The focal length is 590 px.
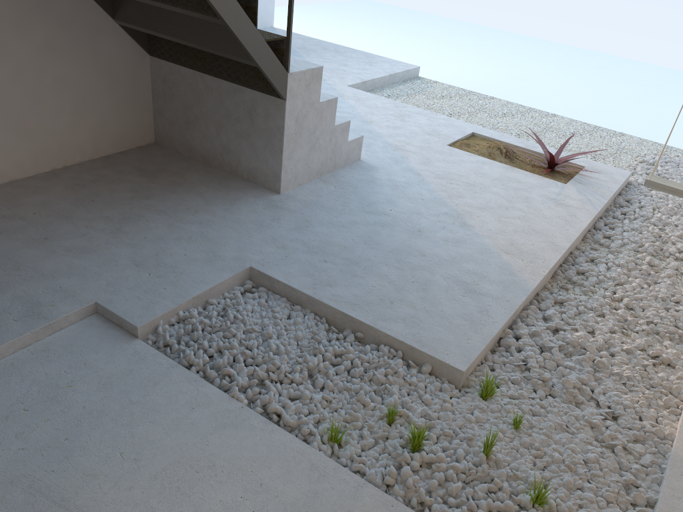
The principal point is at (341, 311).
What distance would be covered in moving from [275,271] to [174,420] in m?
1.05

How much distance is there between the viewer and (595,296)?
329 centimetres

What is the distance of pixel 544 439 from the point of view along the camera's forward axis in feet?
7.56

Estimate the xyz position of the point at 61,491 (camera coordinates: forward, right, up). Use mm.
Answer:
(1851, -882, -566)

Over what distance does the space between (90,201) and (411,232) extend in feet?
6.06

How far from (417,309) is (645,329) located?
1.27 metres

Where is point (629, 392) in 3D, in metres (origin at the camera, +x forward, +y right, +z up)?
(2.67, 1.31, -0.37)

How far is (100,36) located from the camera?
3.51m

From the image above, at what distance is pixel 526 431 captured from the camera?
2328mm

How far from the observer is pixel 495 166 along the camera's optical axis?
15.1 feet

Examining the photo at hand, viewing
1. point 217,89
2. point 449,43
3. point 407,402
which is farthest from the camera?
point 449,43

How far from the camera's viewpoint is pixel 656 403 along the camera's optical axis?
2642 mm

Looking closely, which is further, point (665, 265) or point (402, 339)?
point (665, 265)

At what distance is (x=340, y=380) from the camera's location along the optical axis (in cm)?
247

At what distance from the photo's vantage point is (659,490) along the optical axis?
2181mm

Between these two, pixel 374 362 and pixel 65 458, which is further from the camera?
pixel 374 362

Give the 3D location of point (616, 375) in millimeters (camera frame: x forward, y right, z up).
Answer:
(2714, 1268, -295)

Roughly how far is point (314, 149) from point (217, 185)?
668 millimetres

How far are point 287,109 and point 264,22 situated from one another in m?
5.37

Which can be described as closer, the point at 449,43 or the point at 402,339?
the point at 402,339

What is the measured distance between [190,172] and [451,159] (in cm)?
203

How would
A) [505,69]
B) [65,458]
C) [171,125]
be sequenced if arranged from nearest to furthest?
[65,458]
[171,125]
[505,69]

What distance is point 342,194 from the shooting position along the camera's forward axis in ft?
12.5
